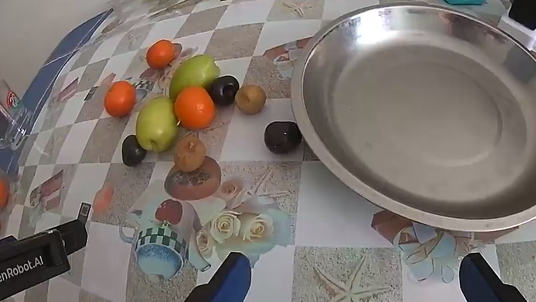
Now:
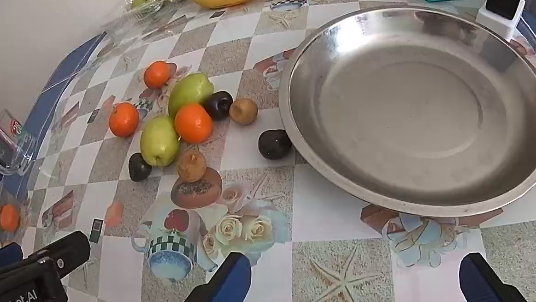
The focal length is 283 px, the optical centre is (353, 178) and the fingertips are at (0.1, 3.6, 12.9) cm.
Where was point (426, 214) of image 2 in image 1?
[441, 225]
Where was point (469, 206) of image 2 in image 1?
[488, 221]
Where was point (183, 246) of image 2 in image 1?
[174, 241]
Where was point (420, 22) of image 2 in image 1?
[444, 22]
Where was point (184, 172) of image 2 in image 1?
[180, 160]
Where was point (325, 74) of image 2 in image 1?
[340, 68]
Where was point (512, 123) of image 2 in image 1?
[532, 136]
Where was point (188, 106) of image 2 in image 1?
[191, 89]
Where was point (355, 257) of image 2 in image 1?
[363, 267]
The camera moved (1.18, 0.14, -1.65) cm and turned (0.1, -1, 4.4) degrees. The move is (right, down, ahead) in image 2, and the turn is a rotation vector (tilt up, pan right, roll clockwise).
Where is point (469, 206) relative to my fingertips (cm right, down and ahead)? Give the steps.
Same point in image 1: (488, 221)
Lens distortion: too large to triangulate
Estimated depth ~ 16.1 cm
Right of the camera ~ 7.1 cm
Down from the camera ~ 1.7 cm
From the fingertips = (right, down, depth) - fingertips = (7.1, 1.7, 16.1) - (0.1, 3.6, 12.9) = (7.0, -1.9, 3.2) cm
Would closing now pinch that exact spot? no
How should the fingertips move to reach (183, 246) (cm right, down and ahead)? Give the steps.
Same point in image 1: (174, 241)
Lens distortion: too large to triangulate
Estimated depth ~ 18.8 cm
Right of the camera ~ -13.2 cm
Down from the camera ~ 5.3 cm
From the fingertips = (right, down, depth) - fingertips = (-13.2, 5.3, 18.8) - (0.1, 3.6, 12.9) = (-13.3, 1.7, 5.9) cm
Would closing now pinch that exact spot? no
